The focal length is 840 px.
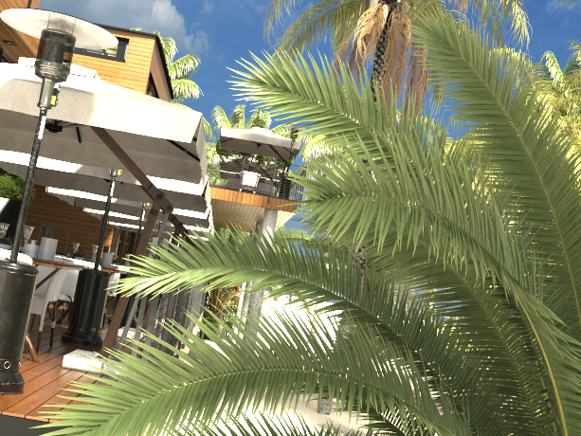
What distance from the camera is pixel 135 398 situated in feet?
9.58

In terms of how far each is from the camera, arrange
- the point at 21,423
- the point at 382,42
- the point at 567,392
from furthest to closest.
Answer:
the point at 382,42, the point at 21,423, the point at 567,392

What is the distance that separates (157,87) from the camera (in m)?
25.5

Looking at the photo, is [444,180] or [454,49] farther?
[454,49]

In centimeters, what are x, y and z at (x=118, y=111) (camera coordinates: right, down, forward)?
(-111, -69, 541)

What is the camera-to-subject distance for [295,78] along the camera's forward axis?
3870 millimetres

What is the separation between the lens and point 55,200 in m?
22.2

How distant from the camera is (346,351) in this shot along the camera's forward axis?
11.0ft

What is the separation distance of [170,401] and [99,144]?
17.0 ft

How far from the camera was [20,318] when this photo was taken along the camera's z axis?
4734 millimetres

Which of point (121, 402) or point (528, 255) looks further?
point (528, 255)

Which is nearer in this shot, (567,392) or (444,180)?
(444,180)

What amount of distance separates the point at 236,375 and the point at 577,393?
7.26ft

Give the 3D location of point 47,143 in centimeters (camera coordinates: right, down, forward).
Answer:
(-225, -69, 771)

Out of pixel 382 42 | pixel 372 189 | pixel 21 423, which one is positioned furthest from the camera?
pixel 382 42

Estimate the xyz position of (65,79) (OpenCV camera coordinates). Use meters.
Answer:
(-1.33, -0.82, 4.93)

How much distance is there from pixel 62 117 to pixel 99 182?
5795mm

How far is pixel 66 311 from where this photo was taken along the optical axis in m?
9.87

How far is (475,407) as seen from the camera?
4190 millimetres

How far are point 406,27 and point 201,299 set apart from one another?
841 centimetres

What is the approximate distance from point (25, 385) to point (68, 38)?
82.8 inches

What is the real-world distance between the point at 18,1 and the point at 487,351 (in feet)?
20.2

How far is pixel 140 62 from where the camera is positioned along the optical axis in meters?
22.7
